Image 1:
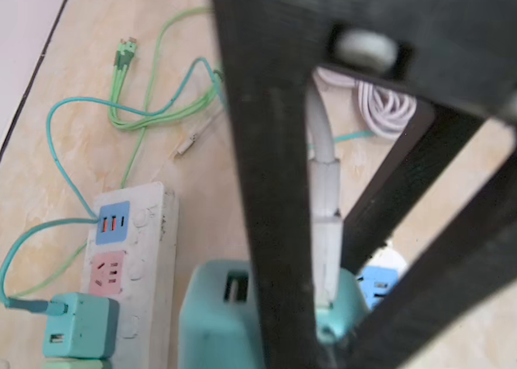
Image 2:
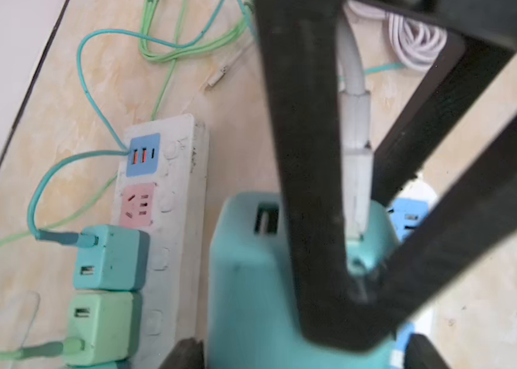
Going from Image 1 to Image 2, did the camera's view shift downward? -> yes
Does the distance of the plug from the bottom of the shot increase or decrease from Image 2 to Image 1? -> decrease
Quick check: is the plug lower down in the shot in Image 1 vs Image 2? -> yes
